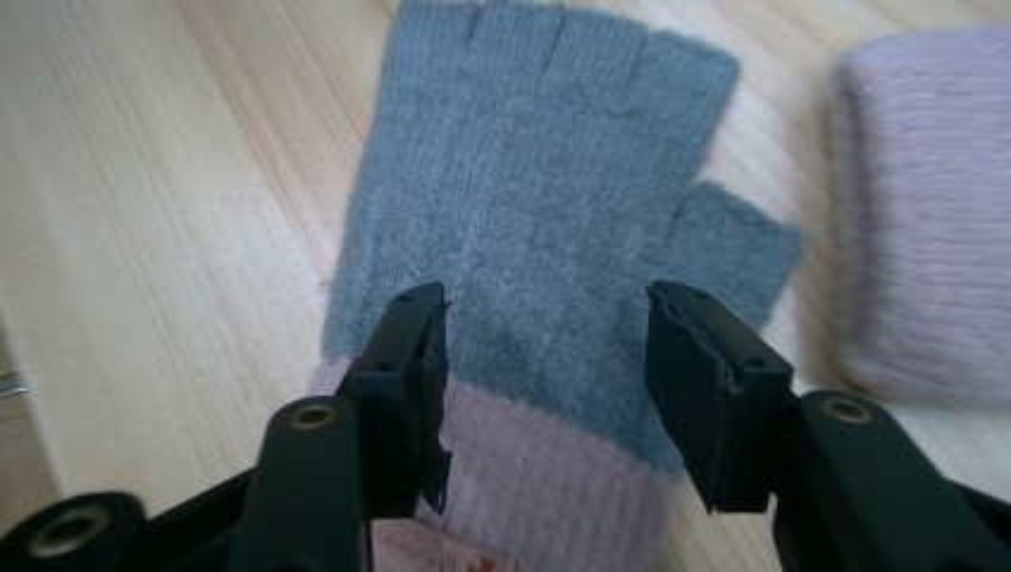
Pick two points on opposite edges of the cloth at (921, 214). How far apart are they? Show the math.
Real size ≈ 7.9 cm
Edges: (921, 34), (921, 396)
Size in the image = 396 - 34 = 362 px
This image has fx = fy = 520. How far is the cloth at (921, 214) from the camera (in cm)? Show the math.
Depth = focal length × real size / size in the image = 520 × 7.9 / 362 = 11.3 cm
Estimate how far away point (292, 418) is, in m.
0.065
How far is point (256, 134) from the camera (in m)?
0.144
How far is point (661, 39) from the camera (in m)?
0.135
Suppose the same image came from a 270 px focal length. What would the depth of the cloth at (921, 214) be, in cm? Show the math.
Depth = focal length × real size / size in the image = 270 × 7.9 / 362 = 5.9 cm
